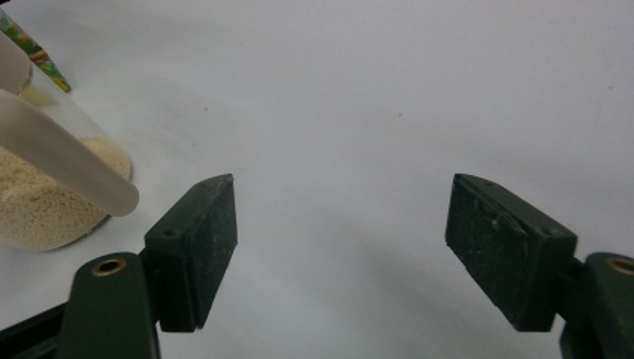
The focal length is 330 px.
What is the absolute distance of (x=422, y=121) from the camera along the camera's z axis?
0.183 meters

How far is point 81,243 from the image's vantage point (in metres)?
0.182

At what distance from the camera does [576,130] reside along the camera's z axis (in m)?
0.160

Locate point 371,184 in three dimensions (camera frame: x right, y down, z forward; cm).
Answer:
(2.8, 0.3, 16.7)

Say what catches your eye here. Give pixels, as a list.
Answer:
- cup (53, 180)

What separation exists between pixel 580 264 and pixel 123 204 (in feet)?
0.564

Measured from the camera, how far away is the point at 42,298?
16.6 cm

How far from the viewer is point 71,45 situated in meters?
0.329

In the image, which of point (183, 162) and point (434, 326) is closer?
point (434, 326)

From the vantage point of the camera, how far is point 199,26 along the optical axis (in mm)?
300

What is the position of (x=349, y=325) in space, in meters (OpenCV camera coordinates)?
(0.013, 0.059, 0.130)

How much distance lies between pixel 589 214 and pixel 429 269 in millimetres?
72

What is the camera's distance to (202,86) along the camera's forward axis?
245 millimetres

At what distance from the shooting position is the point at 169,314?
68 millimetres

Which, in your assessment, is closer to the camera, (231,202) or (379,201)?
(231,202)

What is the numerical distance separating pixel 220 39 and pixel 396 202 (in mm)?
216

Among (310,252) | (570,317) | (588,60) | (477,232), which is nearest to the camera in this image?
(570,317)

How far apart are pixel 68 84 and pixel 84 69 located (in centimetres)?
2.4
